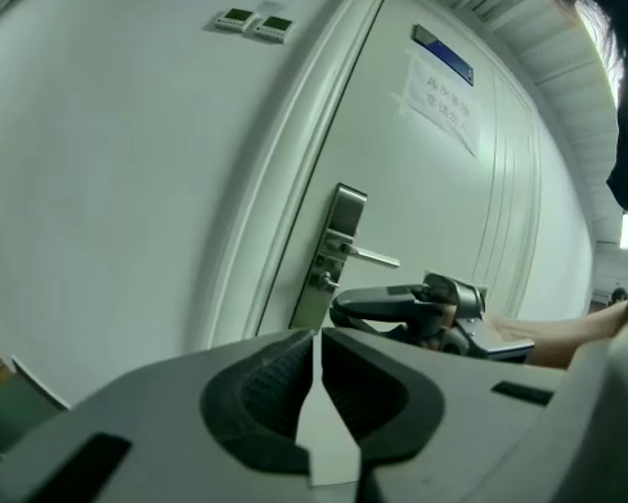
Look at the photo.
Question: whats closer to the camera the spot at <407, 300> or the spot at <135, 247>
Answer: the spot at <407, 300>

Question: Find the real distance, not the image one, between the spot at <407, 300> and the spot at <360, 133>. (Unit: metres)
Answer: about 0.369 m

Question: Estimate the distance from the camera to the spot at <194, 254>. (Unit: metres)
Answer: about 0.347 m

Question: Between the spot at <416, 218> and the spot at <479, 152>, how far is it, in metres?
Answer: about 0.356 m

